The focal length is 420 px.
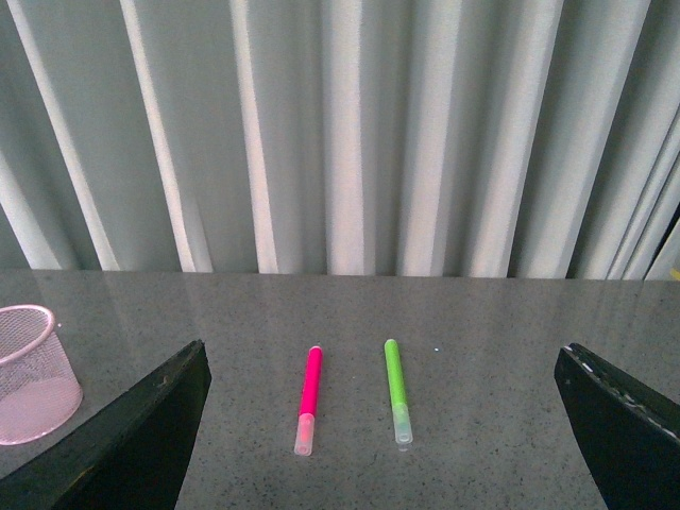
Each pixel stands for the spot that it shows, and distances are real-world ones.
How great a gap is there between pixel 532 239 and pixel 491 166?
5.42 inches

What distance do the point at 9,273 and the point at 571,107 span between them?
33.57 inches

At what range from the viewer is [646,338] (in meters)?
0.523

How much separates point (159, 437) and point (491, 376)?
445mm

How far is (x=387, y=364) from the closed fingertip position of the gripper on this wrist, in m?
0.385

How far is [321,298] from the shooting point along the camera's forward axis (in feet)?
1.989

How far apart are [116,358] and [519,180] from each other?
55.6 cm

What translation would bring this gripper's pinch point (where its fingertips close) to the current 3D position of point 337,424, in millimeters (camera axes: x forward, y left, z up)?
(308, 11, -137)

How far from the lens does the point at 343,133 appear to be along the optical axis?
0.551 meters

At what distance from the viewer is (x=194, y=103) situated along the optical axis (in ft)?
1.835

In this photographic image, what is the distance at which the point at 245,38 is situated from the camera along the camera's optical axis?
0.481 meters

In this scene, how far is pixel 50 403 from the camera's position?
0.385 metres

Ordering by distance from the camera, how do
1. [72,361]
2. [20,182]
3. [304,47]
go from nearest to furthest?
1. [72,361]
2. [304,47]
3. [20,182]

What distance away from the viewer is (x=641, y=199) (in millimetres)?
564

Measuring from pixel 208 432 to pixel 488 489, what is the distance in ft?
0.838

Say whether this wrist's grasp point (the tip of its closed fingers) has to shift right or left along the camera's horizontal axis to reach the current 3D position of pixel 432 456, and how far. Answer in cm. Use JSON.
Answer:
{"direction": "right", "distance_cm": 7.5}

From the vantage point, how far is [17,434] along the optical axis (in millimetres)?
373

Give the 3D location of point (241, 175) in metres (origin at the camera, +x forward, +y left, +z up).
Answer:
(0.620, 0.145, 0.124)

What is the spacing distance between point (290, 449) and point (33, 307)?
0.894 ft

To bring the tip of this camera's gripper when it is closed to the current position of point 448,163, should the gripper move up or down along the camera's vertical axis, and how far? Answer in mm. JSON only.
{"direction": "up", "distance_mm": 152}

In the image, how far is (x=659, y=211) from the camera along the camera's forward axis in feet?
1.866

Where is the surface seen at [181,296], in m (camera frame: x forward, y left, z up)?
(0.606, 0.229, -0.053)

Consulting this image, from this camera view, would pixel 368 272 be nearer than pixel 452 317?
No

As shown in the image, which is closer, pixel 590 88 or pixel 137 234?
pixel 590 88

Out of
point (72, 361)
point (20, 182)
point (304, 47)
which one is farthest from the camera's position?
point (20, 182)

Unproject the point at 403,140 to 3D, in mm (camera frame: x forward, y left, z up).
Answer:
(592, -88, 167)

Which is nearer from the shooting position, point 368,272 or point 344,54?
point 344,54
